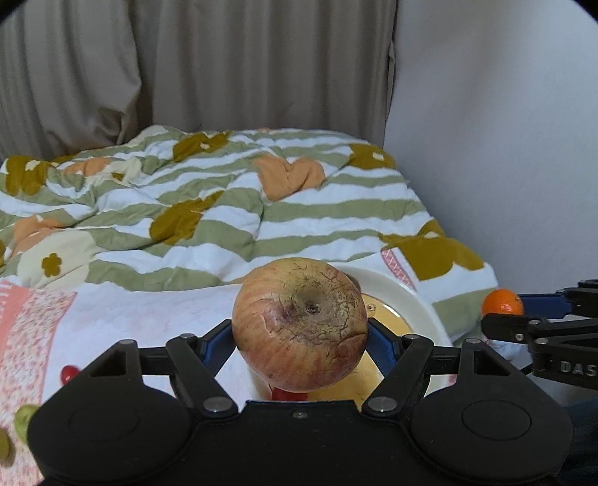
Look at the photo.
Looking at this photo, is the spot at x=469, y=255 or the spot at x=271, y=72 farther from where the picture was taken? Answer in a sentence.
The spot at x=271, y=72 is further away.
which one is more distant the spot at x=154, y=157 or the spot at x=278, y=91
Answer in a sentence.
The spot at x=278, y=91 is further.
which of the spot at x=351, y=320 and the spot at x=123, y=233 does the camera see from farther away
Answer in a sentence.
The spot at x=123, y=233 is more distant.
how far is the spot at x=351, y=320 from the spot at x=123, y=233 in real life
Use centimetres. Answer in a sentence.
The distance is about 68.2cm.
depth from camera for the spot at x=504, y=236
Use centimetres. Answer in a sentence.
I'd estimate 63.1cm.
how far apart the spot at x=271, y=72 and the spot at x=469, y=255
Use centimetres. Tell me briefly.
Looks like 107.7cm.
